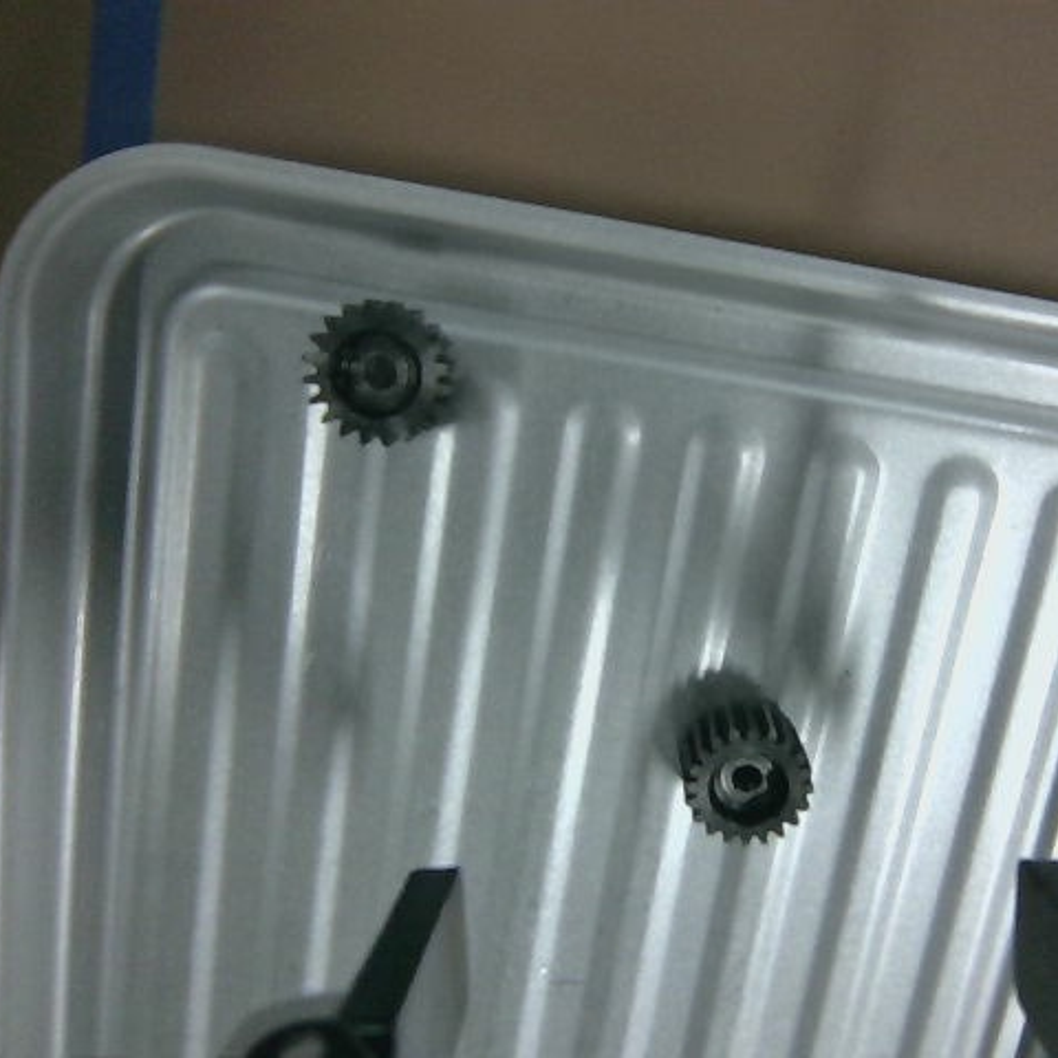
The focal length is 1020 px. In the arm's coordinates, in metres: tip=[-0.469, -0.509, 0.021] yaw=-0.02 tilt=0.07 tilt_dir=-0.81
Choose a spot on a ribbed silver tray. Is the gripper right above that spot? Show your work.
Ribbed silver tray: at (655, 252)
Going straight down, the gripper lands at: (720, 838)
Gap right in the picture ≈ -0.010 m
Gap up in the picture ≈ 0.100 m
Picture right, in the arm's axes = (cos(yaw), sin(yaw)) = (cos(-0.02), sin(-0.02)) = (1.000, -0.020)
Picture up, in the arm's axes = (-sin(yaw), cos(yaw)) = (0.020, 1.000)
Move = gap right × picture right + gap up × picture up = -0.010 × (1.000, -0.020) + 0.100 × (0.020, 1.000) = (-0.008, 0.100) m
New position = tip + move = (-0.469, -0.509) + (-0.008, 0.100) = (-0.477, -0.409) m
Length of the move = √((-0.008)² + 0.100²) = 0.100 m
Lined up (within 0.02 m)? 0.100 ≥ 0.02, so no
